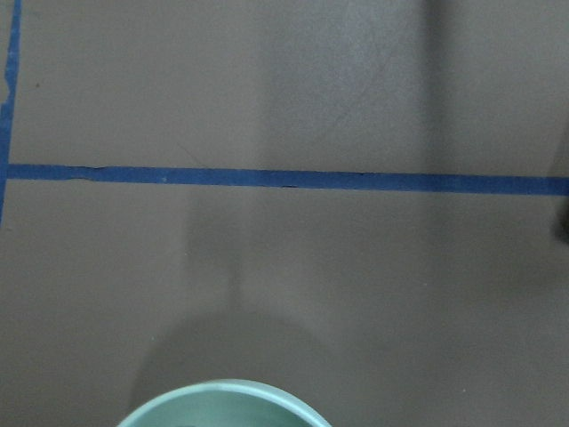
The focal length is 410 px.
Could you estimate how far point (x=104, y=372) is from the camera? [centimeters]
about 23.5 centimeters
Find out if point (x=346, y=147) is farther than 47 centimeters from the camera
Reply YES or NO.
NO
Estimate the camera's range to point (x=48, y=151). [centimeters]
about 25.0 centimeters
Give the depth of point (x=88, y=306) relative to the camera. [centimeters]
about 24.0 centimeters
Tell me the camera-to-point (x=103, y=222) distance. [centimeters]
about 24.2 centimeters
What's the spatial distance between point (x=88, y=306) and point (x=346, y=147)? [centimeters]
about 17.5 centimeters
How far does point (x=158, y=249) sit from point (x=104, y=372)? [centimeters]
about 7.7 centimeters
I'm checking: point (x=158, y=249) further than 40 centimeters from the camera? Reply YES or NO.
NO
